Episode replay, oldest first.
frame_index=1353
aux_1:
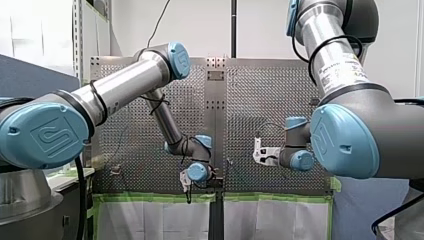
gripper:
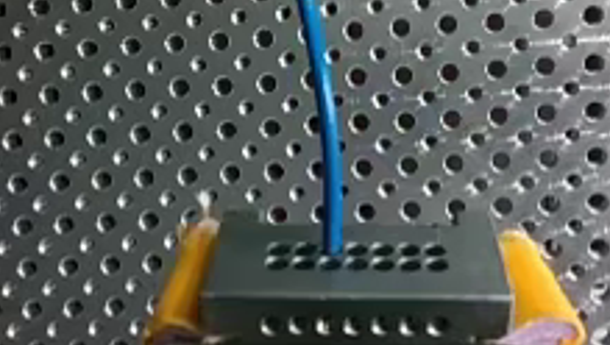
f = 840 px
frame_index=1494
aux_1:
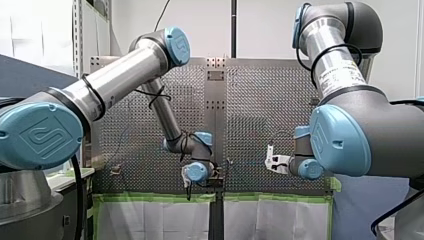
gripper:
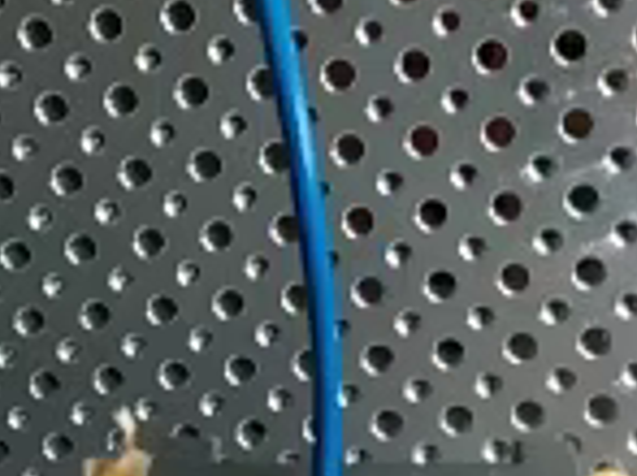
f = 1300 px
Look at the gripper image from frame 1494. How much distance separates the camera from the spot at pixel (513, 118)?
About 34.1 centimetres from the camera.
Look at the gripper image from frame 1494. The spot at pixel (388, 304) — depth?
Approximately 36.0 centimetres.
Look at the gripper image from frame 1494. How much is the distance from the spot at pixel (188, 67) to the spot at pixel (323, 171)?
4.5 centimetres or so.
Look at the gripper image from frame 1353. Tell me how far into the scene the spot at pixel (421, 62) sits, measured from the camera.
About 35.7 centimetres from the camera.
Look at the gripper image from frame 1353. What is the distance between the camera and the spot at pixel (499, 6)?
Estimated at 34.8 centimetres.
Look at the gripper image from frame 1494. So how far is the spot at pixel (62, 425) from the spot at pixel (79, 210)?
Roughly 6.7 centimetres in a straight line.
